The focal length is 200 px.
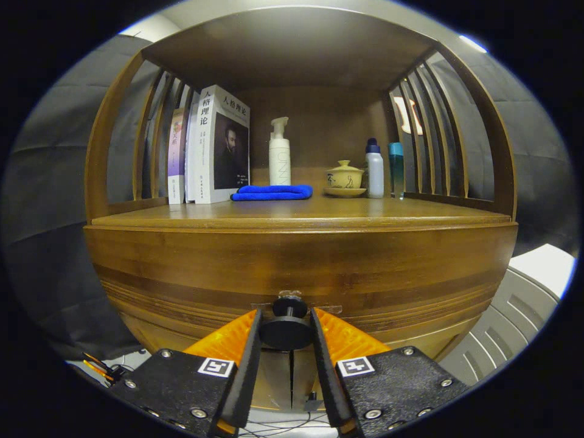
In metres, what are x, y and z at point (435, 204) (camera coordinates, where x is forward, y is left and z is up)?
(0.254, -0.227, 0.029)

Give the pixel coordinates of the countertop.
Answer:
(316, 213)

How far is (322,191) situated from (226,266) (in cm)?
38.7

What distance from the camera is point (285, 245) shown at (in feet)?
0.447

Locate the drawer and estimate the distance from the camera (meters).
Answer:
(292,267), 0.138 meters

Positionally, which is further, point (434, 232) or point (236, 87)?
point (236, 87)

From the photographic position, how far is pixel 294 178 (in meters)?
0.488

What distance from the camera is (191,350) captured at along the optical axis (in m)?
0.067

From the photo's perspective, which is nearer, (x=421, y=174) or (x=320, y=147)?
(x=421, y=174)

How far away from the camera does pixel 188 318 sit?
0.490ft

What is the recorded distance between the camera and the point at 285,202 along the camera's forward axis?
0.280 metres

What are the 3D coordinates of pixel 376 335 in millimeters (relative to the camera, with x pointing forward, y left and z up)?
(142, -80, -122)

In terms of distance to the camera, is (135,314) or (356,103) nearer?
(135,314)

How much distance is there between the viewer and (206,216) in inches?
6.18

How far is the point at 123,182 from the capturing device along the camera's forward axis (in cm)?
61.3

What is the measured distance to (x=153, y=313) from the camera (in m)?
0.153

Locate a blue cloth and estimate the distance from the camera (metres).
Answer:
(272,193), 0.342 metres

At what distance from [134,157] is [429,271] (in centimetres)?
43.0

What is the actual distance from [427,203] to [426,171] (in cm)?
10.9

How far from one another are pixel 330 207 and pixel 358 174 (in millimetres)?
186
